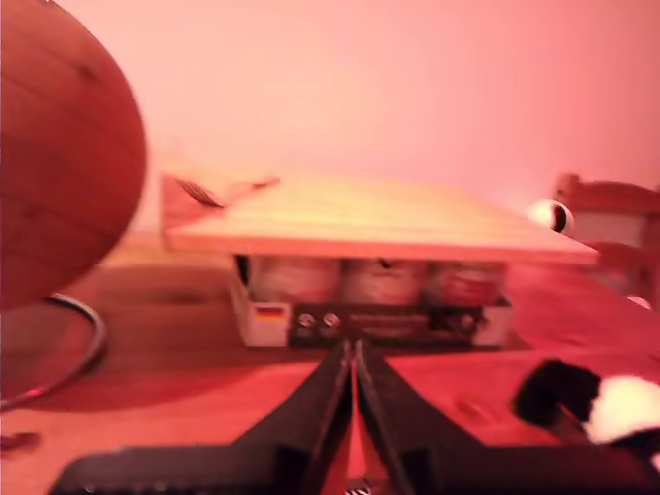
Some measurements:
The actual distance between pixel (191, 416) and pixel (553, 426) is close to 12.9 in.
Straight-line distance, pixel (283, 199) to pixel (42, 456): 12.4 in.
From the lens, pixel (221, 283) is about 24.3 in away.
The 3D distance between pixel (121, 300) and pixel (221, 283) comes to 4.9 in.
